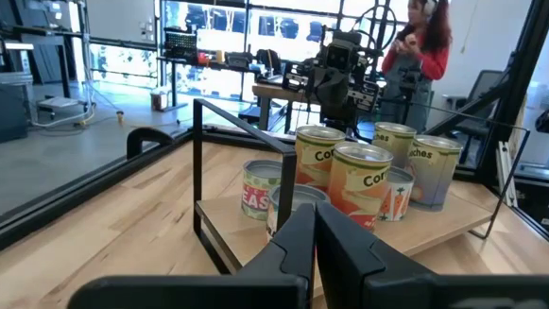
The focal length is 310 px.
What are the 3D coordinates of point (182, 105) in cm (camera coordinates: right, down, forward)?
(-129.7, -69.5, 440.1)

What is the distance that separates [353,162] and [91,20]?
4.710m

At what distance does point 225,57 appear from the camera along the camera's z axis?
12.015 ft

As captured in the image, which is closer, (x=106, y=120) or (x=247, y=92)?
(x=106, y=120)

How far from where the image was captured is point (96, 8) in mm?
3938

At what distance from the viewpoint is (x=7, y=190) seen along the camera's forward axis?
200.4 cm

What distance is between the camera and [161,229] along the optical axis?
41.3 centimetres

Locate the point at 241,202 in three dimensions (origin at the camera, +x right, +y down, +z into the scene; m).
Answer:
(-0.044, 0.064, 0.409)

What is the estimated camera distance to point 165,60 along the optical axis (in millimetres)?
3785

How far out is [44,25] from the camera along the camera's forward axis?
3639 mm

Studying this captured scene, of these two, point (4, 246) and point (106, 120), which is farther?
point (106, 120)

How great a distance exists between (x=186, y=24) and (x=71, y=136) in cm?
185.4

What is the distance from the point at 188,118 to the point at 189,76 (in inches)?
26.94

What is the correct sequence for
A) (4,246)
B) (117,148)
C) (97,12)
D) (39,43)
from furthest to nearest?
(97,12), (39,43), (117,148), (4,246)

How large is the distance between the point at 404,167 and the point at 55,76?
15.099 ft

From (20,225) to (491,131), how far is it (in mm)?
842

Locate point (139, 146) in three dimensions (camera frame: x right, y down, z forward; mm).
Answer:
(-299, -16, 686)

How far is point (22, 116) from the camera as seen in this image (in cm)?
290.0

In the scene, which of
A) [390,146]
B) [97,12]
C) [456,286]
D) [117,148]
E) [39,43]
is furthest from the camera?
[97,12]

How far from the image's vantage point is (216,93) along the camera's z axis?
4.241 meters

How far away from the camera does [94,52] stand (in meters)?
4.173

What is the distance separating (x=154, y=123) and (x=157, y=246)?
355.2cm
